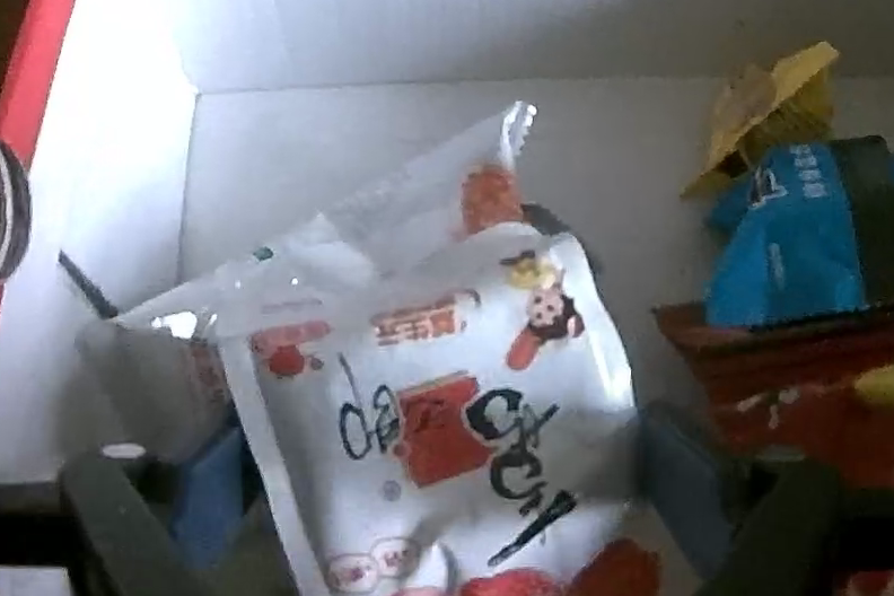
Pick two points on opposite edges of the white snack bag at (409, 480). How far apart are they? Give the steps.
True size ≈ 6.3 cm
Opposite edges: (277, 526), (634, 404)
Apparent size = √((634 - 277)² + (526 - 404)²) = 377 px
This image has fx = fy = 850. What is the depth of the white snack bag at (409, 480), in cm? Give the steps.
Distance from the camera = focal length × true size / apparent size = 850 × 6.3 / 377 = 14.2 cm
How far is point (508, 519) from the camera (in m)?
0.133
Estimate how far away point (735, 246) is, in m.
0.186
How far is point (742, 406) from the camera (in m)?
0.178
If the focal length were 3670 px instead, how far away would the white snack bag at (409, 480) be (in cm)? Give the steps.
Distance from the camera = focal length × true size / apparent size = 3670 × 6.3 / 377 = 61.3 cm
